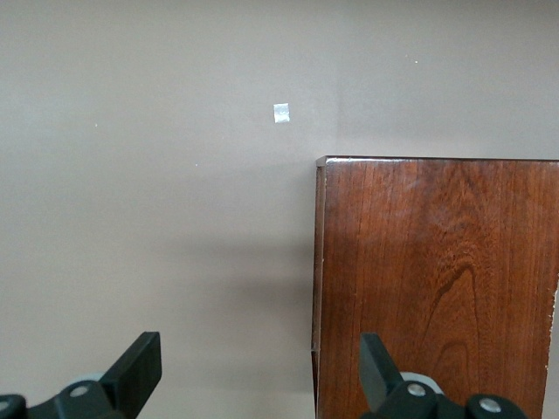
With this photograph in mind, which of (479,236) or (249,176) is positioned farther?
(249,176)

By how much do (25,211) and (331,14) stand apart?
2.006 feet

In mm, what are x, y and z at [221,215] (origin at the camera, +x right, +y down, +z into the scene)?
(-103, 3, 574)

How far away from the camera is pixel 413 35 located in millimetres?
526

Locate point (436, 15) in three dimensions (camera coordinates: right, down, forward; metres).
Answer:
(0.239, -0.308, 0.520)

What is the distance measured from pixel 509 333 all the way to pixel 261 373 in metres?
0.405

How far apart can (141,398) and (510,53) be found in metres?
0.654

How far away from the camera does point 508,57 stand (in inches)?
20.67

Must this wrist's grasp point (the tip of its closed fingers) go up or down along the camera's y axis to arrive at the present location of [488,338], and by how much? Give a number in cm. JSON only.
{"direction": "down", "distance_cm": 7.7}

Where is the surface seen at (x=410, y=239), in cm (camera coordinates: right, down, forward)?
(13.8, 2.8, 36.3)

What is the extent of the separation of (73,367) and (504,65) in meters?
0.904

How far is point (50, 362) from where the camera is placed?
0.621 meters

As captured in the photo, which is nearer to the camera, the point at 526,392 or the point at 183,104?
the point at 526,392

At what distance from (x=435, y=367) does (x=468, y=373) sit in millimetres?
38

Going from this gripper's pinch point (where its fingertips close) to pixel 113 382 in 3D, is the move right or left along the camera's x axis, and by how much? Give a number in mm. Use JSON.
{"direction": "left", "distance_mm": 47}

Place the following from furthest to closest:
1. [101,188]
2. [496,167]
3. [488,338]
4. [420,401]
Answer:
[101,188] → [488,338] → [496,167] → [420,401]

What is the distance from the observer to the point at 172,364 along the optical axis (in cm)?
61.2

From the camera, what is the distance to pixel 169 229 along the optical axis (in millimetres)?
580

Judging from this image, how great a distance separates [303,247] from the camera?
57.6 centimetres

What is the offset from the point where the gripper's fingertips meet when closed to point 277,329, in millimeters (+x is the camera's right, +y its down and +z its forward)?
(2, 143, 432)

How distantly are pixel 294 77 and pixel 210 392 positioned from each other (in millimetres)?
572

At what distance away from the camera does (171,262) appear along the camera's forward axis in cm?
58.8

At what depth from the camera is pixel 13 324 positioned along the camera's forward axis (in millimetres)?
614

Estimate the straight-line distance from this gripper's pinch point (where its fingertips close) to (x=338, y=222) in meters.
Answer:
0.218

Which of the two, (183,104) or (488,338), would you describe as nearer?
(488,338)

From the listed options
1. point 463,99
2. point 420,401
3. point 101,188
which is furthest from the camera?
point 101,188

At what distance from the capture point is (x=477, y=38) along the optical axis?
0.523 metres
